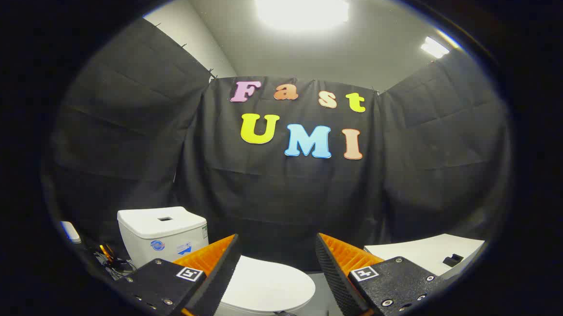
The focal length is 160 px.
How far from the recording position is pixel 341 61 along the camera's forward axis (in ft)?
5.365

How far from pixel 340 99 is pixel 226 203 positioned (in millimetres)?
1371

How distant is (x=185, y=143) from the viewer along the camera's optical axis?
114.7 cm

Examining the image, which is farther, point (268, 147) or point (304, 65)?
point (304, 65)

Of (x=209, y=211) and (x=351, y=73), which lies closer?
(x=209, y=211)

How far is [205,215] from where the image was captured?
1.054 metres

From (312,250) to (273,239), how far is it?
334mm

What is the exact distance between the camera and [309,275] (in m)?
0.956

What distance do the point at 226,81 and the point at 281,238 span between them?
167.4 centimetres

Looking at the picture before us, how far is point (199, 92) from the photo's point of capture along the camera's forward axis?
1.274 meters

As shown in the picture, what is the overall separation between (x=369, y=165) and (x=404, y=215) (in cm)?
53.9

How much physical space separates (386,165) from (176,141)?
66.29 inches

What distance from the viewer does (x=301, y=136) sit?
119.1 cm

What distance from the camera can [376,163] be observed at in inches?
42.95

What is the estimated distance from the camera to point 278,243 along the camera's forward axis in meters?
1.063

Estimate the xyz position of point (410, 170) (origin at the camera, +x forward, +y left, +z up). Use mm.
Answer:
(867, -929, -78)

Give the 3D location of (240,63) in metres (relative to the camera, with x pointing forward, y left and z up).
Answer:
(1.920, 0.601, 1.638)

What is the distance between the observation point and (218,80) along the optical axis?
4.289 ft

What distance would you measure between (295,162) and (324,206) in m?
0.435

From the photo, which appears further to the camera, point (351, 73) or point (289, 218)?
point (351, 73)

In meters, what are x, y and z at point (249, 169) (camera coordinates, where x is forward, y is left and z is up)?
(1.153, 0.240, -0.099)
